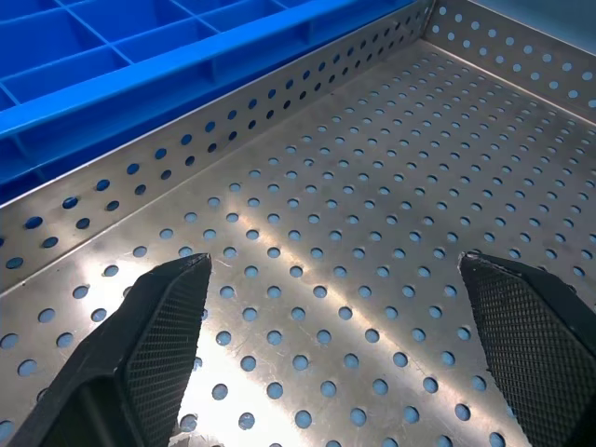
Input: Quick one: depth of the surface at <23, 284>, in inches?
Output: About 7.1 in
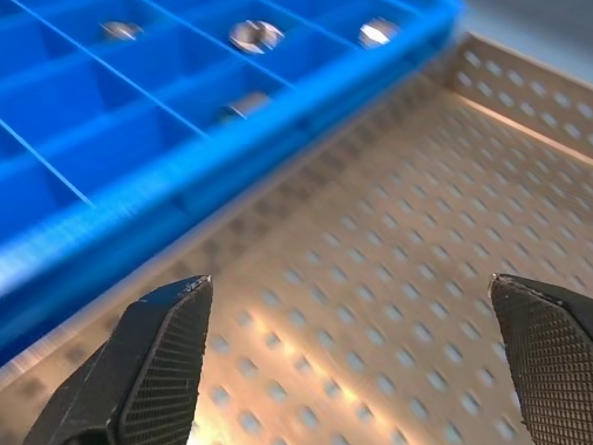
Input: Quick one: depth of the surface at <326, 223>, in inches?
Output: About 10.6 in
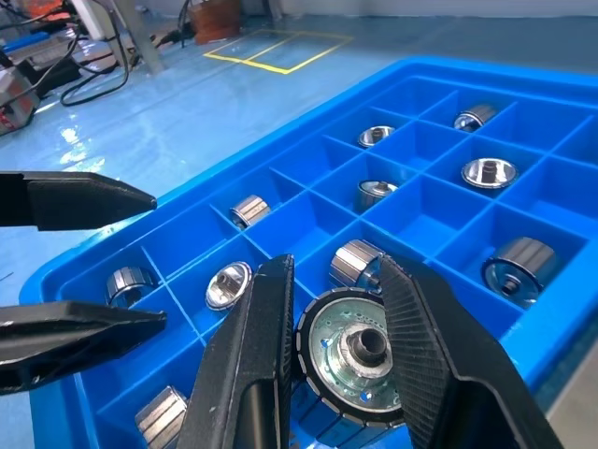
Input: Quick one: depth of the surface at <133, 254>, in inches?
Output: About 9.4 in
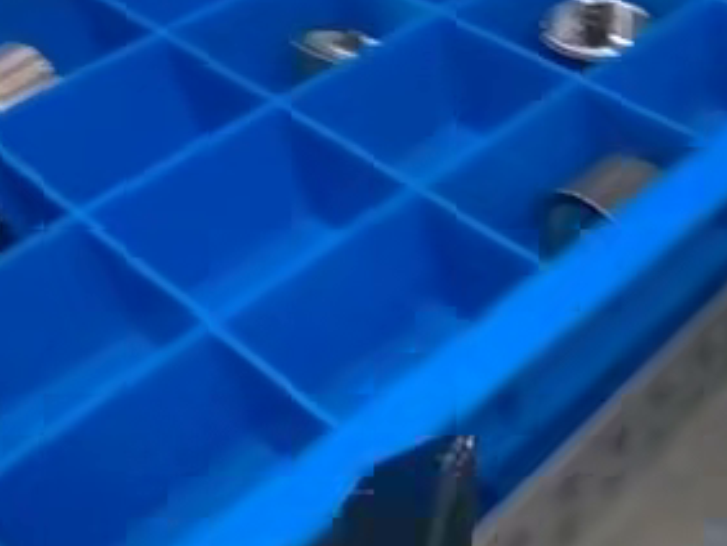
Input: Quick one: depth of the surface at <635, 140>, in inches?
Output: About 10.6 in
